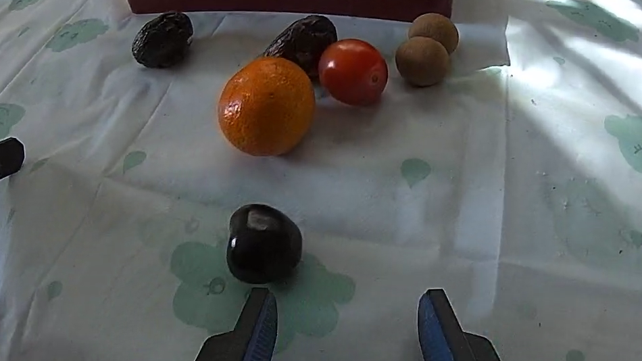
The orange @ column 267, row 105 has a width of 3.8 centimetres.
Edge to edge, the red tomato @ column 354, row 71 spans 3.0 centimetres.
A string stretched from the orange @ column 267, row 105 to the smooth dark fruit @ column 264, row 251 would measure 5.4 centimetres.
